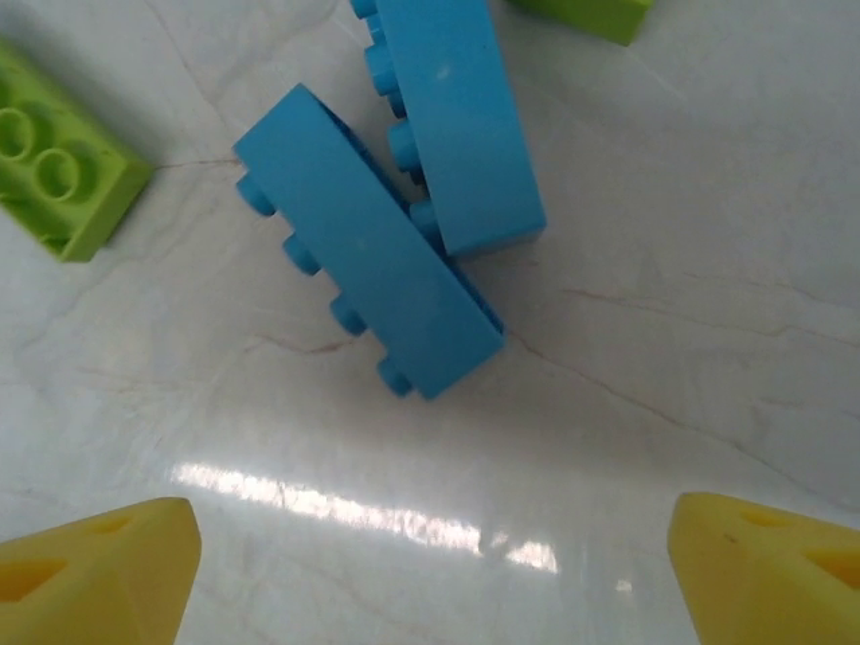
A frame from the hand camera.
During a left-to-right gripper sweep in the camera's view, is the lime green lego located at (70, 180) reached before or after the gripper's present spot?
Before.
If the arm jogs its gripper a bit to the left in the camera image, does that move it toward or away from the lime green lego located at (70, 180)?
Toward.
